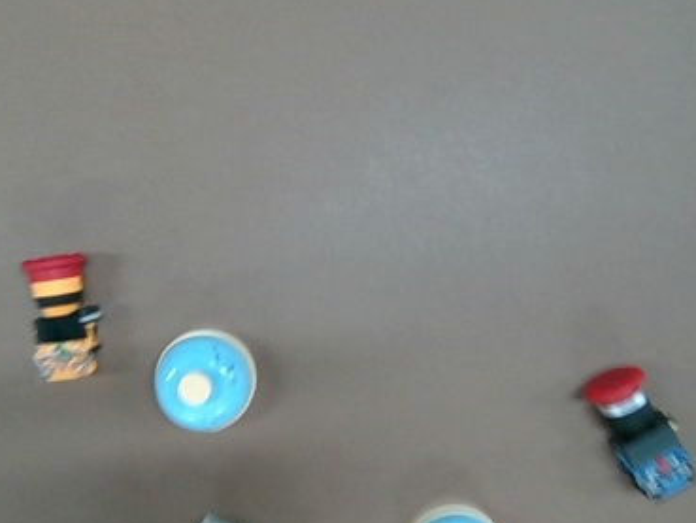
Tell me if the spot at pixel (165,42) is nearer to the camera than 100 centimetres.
yes
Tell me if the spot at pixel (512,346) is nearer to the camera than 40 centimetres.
no
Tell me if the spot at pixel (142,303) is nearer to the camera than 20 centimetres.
no
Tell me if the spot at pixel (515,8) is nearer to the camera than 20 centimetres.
no
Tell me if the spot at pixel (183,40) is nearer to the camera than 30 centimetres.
no
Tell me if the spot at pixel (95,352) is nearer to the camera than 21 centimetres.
no
